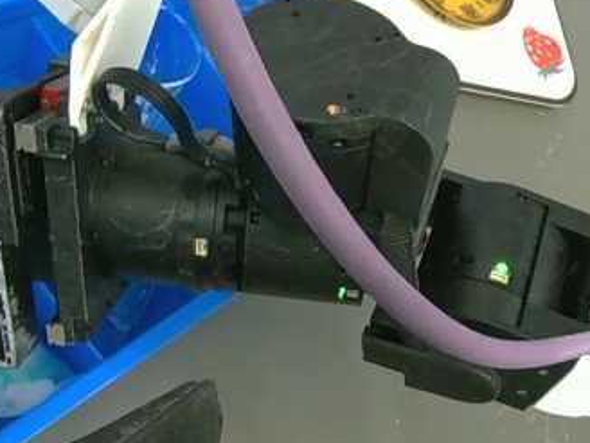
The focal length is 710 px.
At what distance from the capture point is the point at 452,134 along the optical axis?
0.63m

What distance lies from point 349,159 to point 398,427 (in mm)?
334

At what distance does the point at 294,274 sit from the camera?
26.5 centimetres

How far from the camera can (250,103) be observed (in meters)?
0.15

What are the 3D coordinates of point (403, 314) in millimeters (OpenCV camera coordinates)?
(28, 24, 178)

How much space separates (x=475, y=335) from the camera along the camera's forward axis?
19.2 cm

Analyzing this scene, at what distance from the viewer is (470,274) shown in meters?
0.25

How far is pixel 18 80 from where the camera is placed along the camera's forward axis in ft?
1.57

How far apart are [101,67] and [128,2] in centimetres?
2.4

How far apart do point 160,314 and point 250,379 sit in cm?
7.6

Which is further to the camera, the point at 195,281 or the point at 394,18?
the point at 394,18

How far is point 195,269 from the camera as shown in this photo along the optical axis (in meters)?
0.27

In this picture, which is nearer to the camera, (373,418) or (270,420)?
(270,420)

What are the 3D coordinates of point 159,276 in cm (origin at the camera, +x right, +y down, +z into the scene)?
(-5.0, 2.1, 27.5)

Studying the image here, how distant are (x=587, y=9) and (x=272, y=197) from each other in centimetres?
71.0

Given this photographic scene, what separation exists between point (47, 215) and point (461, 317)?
15.2 cm

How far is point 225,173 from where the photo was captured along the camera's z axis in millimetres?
259

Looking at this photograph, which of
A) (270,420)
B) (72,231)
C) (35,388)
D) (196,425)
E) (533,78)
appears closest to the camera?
(196,425)

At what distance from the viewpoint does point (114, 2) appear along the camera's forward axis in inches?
9.89

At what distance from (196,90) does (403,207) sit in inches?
11.74

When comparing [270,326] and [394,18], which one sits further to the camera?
[394,18]

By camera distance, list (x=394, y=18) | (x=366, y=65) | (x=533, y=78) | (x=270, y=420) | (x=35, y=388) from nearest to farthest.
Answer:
(x=366, y=65)
(x=35, y=388)
(x=270, y=420)
(x=394, y=18)
(x=533, y=78)

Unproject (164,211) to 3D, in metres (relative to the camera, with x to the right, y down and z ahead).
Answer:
(-0.045, -0.003, 0.261)
